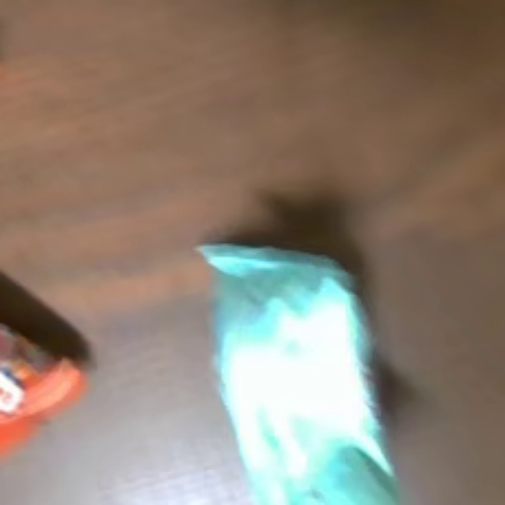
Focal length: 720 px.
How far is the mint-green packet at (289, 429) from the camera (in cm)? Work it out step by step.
True size ~ 4.7 cm
Edges: (241, 444), (372, 405)
Apparent size = sqrt((372 - 241)**2 + (444 - 405)**2) = 137 px
Distance from the camera = focal length * true size / apparent size = 720 * 4.7 / 137 = 24.7 cm
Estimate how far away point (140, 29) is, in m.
0.29
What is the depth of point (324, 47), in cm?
28.6
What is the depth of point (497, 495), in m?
0.28
